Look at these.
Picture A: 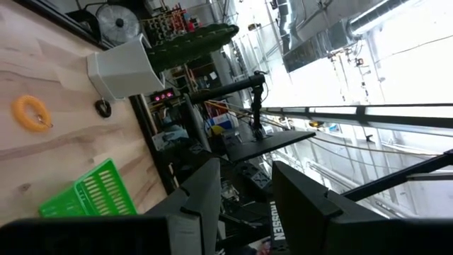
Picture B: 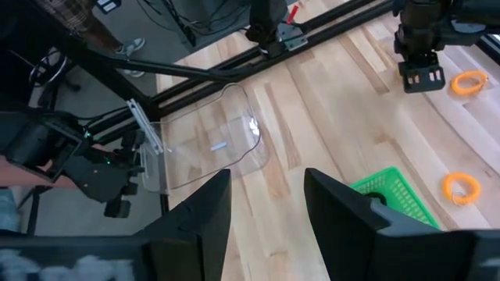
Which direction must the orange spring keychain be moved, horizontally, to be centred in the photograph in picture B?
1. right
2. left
2. left

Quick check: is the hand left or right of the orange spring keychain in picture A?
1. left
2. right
2. right

